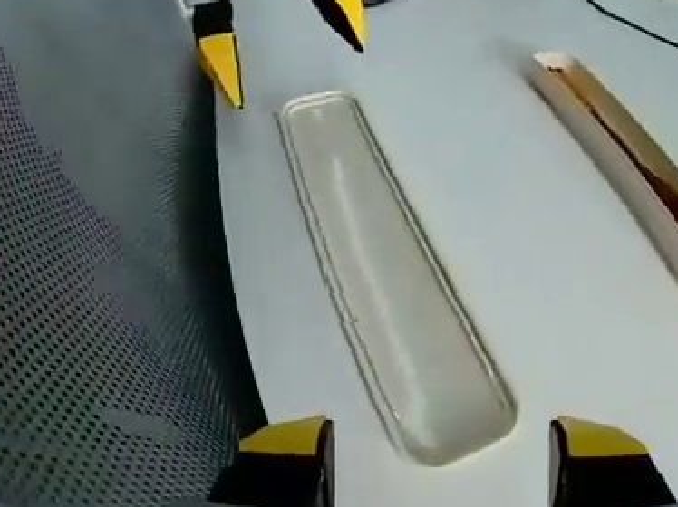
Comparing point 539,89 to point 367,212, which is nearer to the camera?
point 367,212

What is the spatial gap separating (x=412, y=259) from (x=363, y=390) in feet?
0.233

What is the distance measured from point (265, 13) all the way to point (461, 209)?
343 millimetres

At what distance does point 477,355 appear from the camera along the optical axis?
16.3cm

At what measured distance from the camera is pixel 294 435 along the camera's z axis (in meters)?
0.096

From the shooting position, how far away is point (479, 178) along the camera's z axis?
222mm

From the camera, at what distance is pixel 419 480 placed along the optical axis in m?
0.138

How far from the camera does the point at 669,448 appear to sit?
122mm

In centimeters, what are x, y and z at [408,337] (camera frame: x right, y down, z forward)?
(3.1, 3.9, 17.1)

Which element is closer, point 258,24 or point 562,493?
point 562,493

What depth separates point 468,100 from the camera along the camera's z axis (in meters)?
0.265

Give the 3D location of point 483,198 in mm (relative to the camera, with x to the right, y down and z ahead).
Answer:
(84, -33, 213)

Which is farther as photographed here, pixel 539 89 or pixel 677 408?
pixel 539 89

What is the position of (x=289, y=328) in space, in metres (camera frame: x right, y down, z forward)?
(-0.024, 0.035, 0.179)

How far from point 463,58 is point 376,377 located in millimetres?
285

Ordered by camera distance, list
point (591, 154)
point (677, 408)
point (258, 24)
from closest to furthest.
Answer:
point (677, 408)
point (591, 154)
point (258, 24)

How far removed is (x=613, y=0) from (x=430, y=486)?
815 millimetres

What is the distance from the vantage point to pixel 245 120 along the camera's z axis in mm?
264

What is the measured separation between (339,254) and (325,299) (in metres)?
0.026

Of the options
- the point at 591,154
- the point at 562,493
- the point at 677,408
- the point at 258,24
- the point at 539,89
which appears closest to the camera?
the point at 562,493

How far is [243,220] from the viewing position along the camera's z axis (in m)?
0.215

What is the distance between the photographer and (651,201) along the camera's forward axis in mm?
183

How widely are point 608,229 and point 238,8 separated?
465 millimetres
